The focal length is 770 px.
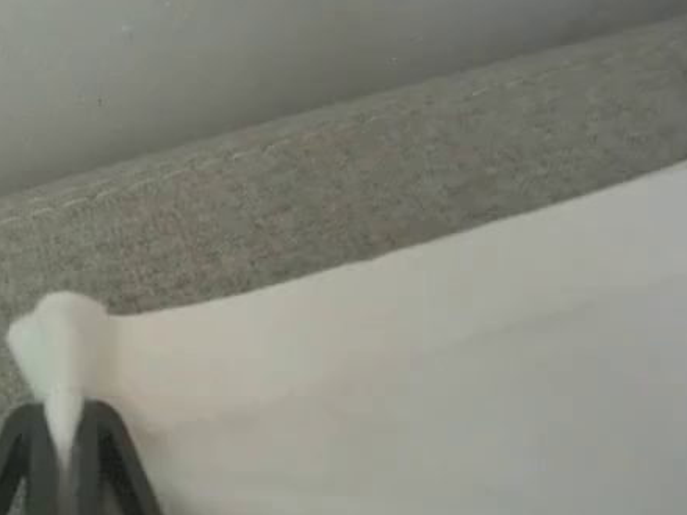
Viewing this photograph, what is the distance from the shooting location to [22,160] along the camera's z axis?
0.788ft

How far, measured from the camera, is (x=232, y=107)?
258mm

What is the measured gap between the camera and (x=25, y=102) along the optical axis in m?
0.220

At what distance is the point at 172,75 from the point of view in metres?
0.236

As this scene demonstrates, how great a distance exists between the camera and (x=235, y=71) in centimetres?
24.4

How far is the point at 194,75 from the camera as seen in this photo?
0.785ft

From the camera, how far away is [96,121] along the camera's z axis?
0.785ft

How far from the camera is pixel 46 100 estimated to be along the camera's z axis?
223mm
